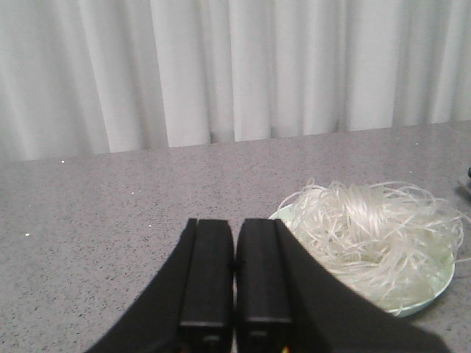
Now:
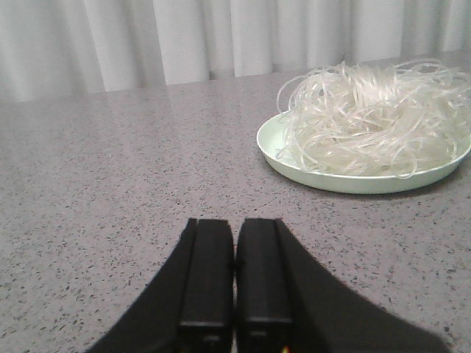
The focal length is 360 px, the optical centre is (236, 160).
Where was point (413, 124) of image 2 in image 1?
[400, 262]
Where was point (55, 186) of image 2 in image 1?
[68, 287]
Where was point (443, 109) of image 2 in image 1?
[427, 240]
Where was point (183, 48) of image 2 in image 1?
[186, 113]
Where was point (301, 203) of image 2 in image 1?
hidden
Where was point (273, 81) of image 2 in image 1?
[271, 150]
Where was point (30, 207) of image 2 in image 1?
[46, 315]
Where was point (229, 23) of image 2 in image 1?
[231, 91]
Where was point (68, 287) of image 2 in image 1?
out of view
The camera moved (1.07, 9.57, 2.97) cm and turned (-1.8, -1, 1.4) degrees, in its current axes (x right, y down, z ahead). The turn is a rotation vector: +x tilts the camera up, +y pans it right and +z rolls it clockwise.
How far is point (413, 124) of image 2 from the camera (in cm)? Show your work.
In image 1: (400, 262)
Lens distortion: small
Without the rotation = (400, 262) rotated by (1.8, 1, -1.4) degrees = (409, 247)
Parallax in y = 247 - 124 = 123 px
Pixels from centre = 247 - 160 = 87 px
Depth = (focal length * move down - pixels from centre * move ahead) / parallax = (360 * 9.57 - 87 * 2.97) / 123 = (3445.2 - 258.39) / 123 = 3186.81 / 123 = 25.9 cm
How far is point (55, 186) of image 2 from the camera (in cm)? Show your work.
In image 1: (68, 287)
Lens distortion: small
Without the rotation = (68, 287) rotated by (1.8, 1, -1.4) degrees = (80, 277)
Parallax in y = 277 - 186 = 91 px
Pixels from centre = 277 - 160 = 117 px
Depth = (focal length * move down - pixels from centre * move ahead) / parallax = (360 * 9.57 - 117 * 2.97) / 91 = (3445.2 - 347.49) / 91 = 3097.71 / 91 = 34.0 cm
